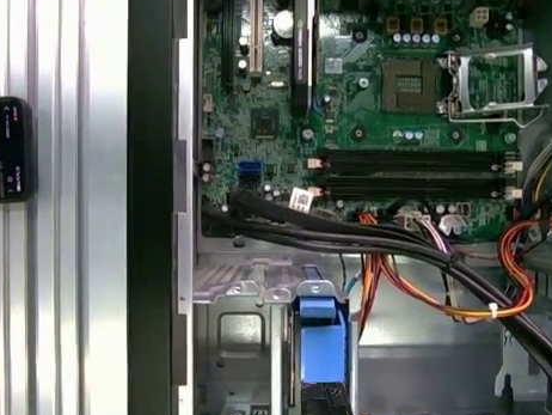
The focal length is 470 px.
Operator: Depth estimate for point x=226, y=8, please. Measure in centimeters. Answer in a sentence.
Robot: Measured from the camera, point x=226, y=8 is 35.6 cm away.
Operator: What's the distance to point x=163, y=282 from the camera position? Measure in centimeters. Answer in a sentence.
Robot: The depth of point x=163, y=282 is 20.3 cm.
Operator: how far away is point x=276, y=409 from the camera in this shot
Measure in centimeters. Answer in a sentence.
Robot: From the viewpoint of this photo, point x=276, y=409 is 22.1 cm away.
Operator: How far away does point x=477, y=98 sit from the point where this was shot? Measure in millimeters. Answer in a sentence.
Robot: In this image, the depth of point x=477, y=98 is roughly 358 mm.
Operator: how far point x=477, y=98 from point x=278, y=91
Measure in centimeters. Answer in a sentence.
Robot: The straight-line distance between point x=477, y=98 and point x=278, y=91 is 15.3 cm.
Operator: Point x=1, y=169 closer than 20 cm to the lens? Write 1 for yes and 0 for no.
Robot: 0
